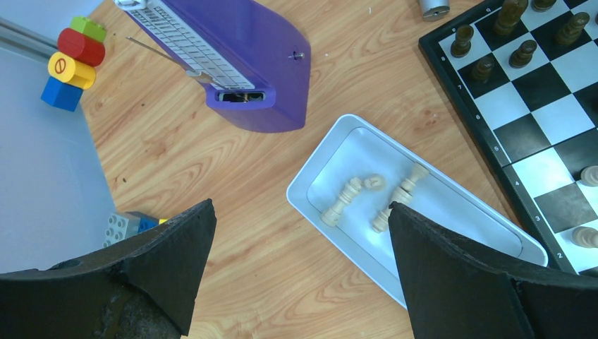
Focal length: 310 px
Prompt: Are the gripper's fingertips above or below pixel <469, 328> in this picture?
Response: above

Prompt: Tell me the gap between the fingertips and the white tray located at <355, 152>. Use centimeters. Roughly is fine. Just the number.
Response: 18

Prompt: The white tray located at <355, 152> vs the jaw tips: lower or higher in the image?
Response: higher

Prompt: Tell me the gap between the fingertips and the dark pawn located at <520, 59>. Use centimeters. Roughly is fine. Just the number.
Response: 23

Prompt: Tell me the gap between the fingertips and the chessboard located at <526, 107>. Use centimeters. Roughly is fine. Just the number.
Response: 23

